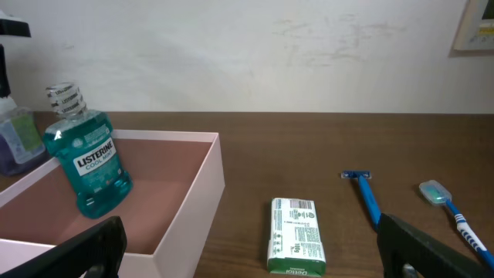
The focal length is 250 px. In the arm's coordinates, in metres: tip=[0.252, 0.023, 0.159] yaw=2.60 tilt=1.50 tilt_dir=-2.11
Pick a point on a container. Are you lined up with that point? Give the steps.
Container: pixel (197, 220)
Going straight down, the gripper lands: below the image
Error right in the image ≈ -0.056 m
Error up in the image ≈ 0.126 m
Image right, in the arm's axes = (cos(yaw), sin(yaw)) = (cos(2.60), sin(2.60)) = (-0.857, 0.516)
Image up, in the arm's axes = (-sin(yaw), cos(yaw)) = (-0.516, -0.857)
Move = error right × image right + error up × image up = -0.056 × (-0.857, 0.516) + 0.126 × (-0.516, -0.857) = (-0.017, -0.137) m
Target = tip + move = (0.252, 0.023) + (-0.017, -0.137) = (0.235, -0.114) m
Distance to move = √((-0.017)² + (-0.137)²) = 0.138 m
Lined up (within 0.02 m)? 0.138 ≥ 0.02, so no
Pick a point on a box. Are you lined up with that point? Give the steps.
Box: pixel (297, 235)
Going straight down, the gripper lands: below the image
Error right in the image ≈ 0.048 m
Error up in the image ≈ 0.115 m
Image right, in the arm's axes = (cos(yaw), sin(yaw)) = (cos(2.60), sin(2.60)) = (-0.857, 0.516)
Image up, in the arm's axes = (-sin(yaw), cos(yaw)) = (-0.516, -0.857)
Move = error right × image right + error up × image up = 0.048 × (-0.857, 0.516) + 0.115 × (-0.516, -0.857) = (-0.100, -0.074) m
Target = tip + move = (0.252, 0.023) + (-0.100, -0.074) = (0.152, -0.051) m
Distance to move = √((-0.100)² + (-0.074)²) = 0.124 m
Lined up (within 0.02 m)? 0.124 ≥ 0.02, so no
